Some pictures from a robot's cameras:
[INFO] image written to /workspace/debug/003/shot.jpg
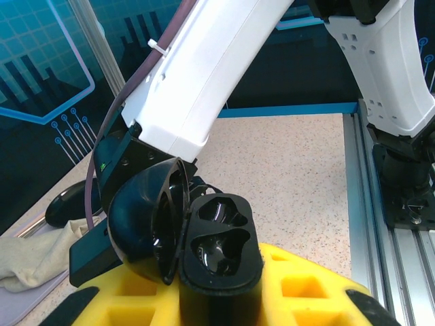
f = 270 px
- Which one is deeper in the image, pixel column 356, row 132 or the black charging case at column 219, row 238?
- Pixel column 356, row 132.
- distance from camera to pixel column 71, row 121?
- ~74.8 centimetres.
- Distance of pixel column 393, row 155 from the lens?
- ~40.7 centimetres.
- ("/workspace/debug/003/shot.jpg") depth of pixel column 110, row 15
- ~75.3 centimetres.
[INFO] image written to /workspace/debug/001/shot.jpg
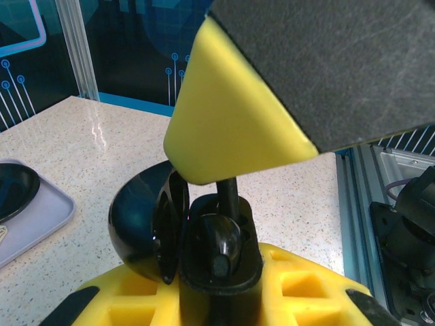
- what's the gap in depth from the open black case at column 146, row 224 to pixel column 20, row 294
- ~25.2 centimetres.
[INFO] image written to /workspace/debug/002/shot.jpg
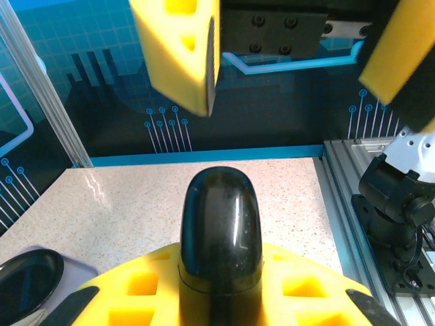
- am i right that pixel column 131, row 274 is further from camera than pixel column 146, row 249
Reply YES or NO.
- NO.
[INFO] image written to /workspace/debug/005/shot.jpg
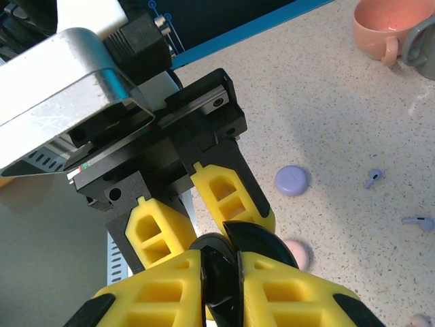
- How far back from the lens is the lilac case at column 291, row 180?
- ~40.2 centimetres.
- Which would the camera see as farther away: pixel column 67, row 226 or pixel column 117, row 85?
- Pixel column 67, row 226.
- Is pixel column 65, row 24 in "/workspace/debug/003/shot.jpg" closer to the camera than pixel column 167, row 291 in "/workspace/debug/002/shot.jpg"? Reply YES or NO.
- NO.
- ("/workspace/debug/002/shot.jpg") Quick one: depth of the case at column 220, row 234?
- ~5.7 centimetres.
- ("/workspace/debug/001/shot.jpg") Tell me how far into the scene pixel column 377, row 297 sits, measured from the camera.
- ~33.3 centimetres.
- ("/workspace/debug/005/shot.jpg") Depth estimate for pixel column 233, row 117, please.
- ~14.8 centimetres.
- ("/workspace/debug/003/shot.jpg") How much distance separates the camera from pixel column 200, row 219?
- ~7.8 centimetres.
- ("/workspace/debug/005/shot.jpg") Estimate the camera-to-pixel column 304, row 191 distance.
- ~40.7 centimetres.
